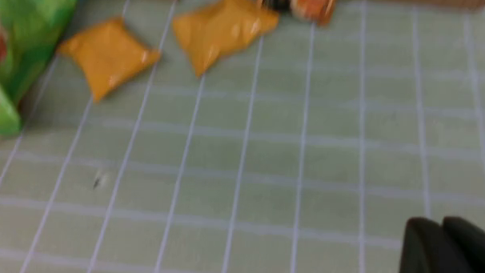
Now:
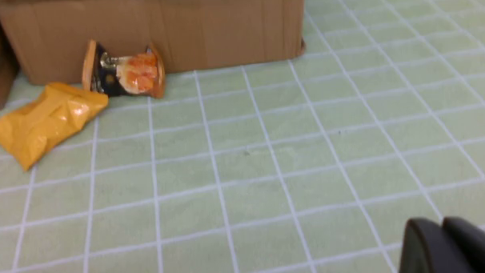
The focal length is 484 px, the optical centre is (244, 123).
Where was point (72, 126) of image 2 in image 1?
[241, 42]
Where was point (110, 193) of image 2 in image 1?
[265, 121]
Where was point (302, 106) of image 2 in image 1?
[465, 76]
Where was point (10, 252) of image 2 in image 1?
[180, 153]
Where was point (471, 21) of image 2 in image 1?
out of view
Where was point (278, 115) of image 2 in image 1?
[437, 81]
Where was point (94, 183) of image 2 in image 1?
[251, 107]
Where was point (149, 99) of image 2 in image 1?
[313, 26]
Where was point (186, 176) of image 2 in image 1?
[334, 124]
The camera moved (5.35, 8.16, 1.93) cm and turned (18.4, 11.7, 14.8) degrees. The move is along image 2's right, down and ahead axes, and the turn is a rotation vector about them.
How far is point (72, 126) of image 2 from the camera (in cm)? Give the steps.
In image 1: (241, 42)
Lens distortion: small
With the camera's turn undone = (241, 42) rotated by (-18.4, -11.7, -14.8) degrees = (140, 214)
Shift in y = 214 - 126 = 88 px
Pixels from centre = 214 - 123 = 91 px
Depth = (focal length * move down - pixels from centre * move ahead) / shift = (484 * 8.16 - 91 * 1.93) / 88 = (3949.44 - 175.63) / 88 = 3773.81 / 88 = 42.9 cm
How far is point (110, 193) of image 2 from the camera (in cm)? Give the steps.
In image 1: (265, 121)
Lens distortion: small
With the camera's turn undone = (265, 121) rotated by (-18.4, -11.7, -14.8) degrees = (184, 289)
Shift in y = 289 - 193 = 96 px
Pixels from centre = 289 - 123 = 166 px
Depth = (focal length * move down - pixels from centre * move ahead) / shift = (484 * 8.16 - 166 * 1.93) / 96 = (3949.44 - 320.38) / 96 = 3629.06 / 96 = 37.8 cm
